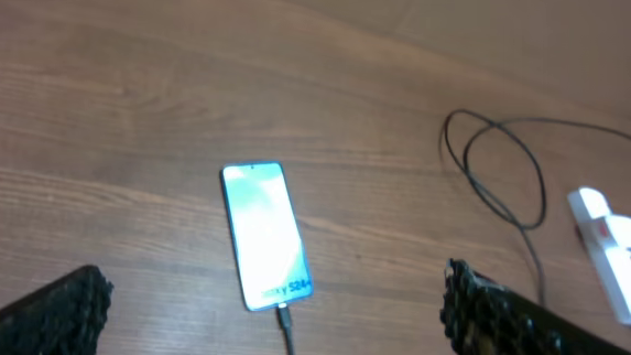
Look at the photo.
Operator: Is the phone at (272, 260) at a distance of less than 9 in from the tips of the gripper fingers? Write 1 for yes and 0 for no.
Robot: 0
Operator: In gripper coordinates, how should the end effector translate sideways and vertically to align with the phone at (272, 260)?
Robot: 0.3 in to the left, 7.6 in down
